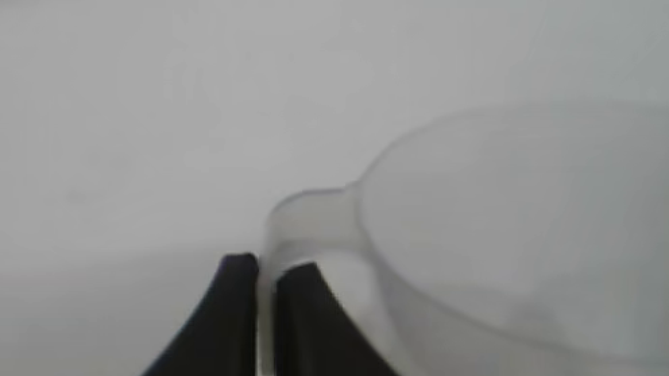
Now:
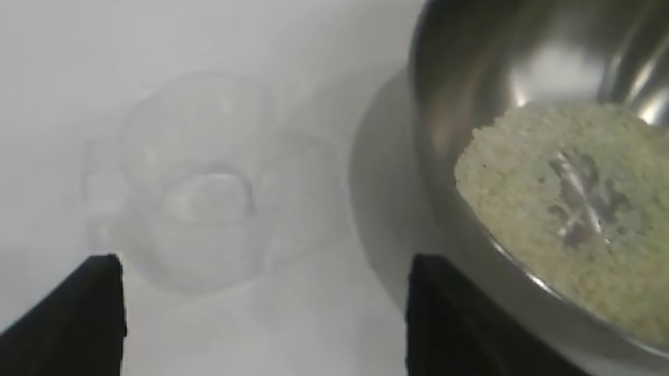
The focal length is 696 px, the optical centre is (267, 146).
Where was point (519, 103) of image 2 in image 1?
out of view
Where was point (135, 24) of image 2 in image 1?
[408, 92]
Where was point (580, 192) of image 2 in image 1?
out of view
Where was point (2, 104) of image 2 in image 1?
[195, 176]
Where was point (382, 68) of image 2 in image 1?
out of view
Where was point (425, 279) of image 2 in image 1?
on the gripper
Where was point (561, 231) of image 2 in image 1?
out of view
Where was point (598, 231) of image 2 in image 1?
out of view
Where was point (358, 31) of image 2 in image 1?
out of view
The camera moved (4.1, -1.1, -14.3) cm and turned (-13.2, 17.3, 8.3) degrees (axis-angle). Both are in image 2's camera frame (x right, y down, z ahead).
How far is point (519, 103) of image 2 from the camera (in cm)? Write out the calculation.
In image 1: out of view, so can't triangulate
Depth by eye ≈ 37.2 cm
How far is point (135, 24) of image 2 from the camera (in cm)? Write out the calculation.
In image 1: (408, 92)
Lens distortion: small
Corrected for the turn = (408, 92) rotated by (13.2, -17.3, -8.3) degrees = (175, -79)
Shift in y = -79 - 24 = -103 px
Pixels from centre = -79 - 146 = -225 px
Depth = (focal length × move down - pixels from centre × move ahead) / shift = (696 × (-1.1) - (-225) × (-14.3)) / (-103) = (-765.6 - 3217.5) / (-103) = -3983.1 / (-103) = 38.7 cm
